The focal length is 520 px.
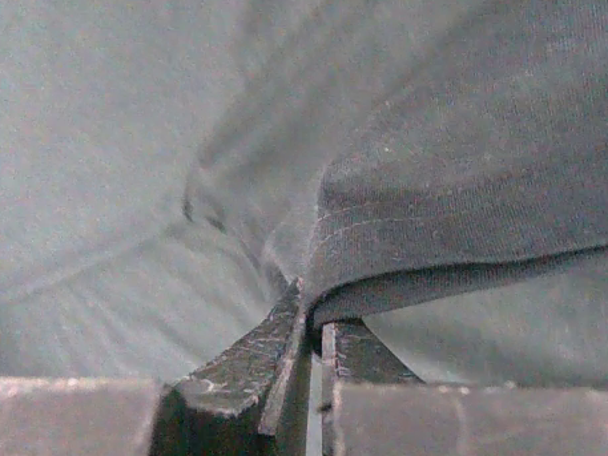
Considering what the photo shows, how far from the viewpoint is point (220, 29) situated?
0.194 m

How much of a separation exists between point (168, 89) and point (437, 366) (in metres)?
0.158

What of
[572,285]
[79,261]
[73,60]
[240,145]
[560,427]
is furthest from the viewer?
[79,261]

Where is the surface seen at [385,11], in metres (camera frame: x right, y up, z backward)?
(0.025, 0.067, -0.159)

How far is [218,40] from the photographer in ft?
0.644

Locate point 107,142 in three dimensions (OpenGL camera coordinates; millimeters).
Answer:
(-94, 41, -256)

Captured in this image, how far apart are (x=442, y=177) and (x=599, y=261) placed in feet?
0.177

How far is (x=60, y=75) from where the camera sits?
25.2cm

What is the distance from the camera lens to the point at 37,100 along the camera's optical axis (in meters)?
0.269

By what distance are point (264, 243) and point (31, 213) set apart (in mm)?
171

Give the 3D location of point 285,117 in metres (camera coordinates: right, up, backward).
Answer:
(-0.007, 0.041, -0.196)

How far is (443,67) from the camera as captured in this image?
0.155 meters

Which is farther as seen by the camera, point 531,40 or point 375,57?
point 375,57

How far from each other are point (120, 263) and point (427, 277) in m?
0.199

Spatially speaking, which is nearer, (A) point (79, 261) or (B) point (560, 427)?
(B) point (560, 427)

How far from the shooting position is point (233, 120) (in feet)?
0.686

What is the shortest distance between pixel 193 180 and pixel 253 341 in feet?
0.488

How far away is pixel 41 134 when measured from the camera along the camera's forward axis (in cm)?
28.0

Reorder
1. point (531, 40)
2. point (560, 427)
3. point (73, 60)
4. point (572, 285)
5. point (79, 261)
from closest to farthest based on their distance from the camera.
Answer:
point (560, 427), point (531, 40), point (572, 285), point (73, 60), point (79, 261)

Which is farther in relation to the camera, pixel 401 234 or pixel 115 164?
pixel 115 164

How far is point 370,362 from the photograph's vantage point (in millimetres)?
85

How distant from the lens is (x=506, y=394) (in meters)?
0.032

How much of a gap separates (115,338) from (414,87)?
255 mm
